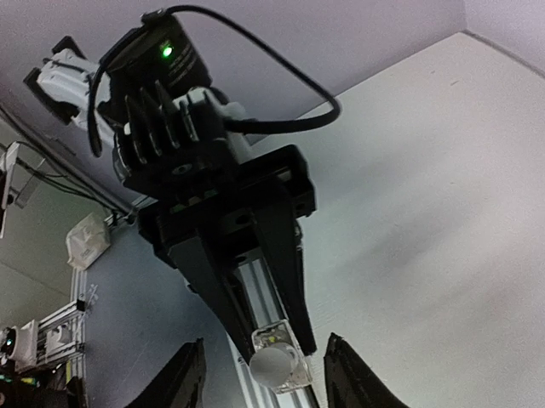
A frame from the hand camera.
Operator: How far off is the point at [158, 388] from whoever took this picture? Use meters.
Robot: 0.063 m
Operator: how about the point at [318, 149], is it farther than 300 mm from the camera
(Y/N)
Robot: Y
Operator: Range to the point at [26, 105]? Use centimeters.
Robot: 44.9 cm
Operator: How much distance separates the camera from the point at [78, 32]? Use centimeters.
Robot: 40.0 cm
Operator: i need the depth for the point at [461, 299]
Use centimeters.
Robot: 31.1 cm
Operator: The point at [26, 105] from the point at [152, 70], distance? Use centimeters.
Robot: 54.7 cm
